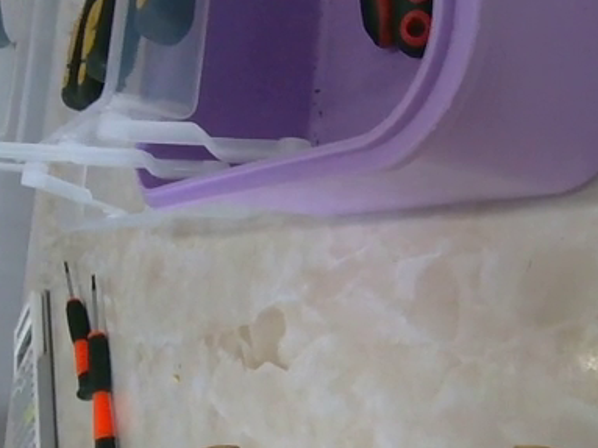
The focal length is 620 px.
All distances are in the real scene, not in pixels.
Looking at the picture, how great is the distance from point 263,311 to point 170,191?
10.2cm

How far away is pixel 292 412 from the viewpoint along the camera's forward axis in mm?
248

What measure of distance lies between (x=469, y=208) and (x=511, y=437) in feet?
0.225

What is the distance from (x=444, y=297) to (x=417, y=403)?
3.5cm

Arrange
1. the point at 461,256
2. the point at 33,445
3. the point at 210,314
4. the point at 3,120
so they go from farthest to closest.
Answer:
the point at 33,445 → the point at 210,314 → the point at 3,120 → the point at 461,256

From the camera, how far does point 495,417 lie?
16.6cm

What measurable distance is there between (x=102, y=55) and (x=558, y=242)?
0.511ft

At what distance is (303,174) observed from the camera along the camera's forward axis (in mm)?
135

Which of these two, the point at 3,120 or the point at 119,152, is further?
the point at 3,120

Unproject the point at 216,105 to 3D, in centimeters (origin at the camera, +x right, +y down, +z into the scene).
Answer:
(-3.0, -4.4, 23.6)

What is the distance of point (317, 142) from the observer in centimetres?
25.7

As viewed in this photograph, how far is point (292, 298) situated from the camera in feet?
0.853

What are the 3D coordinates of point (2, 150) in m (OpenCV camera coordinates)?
(-0.099, -0.025, 0.221)

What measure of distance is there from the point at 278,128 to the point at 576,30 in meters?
0.143

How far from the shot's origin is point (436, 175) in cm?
13.7

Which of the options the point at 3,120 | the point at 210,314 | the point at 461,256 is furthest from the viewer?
the point at 210,314

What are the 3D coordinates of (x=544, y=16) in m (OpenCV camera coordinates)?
(0.048, -0.041, 0.116)

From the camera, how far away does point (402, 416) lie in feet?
0.646

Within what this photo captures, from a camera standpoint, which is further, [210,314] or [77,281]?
[77,281]

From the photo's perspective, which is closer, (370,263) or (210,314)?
(370,263)

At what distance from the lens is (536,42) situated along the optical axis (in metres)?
0.114

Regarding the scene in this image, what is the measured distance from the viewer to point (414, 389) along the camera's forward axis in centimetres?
19.4

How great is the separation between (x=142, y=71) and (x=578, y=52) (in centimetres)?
11.1
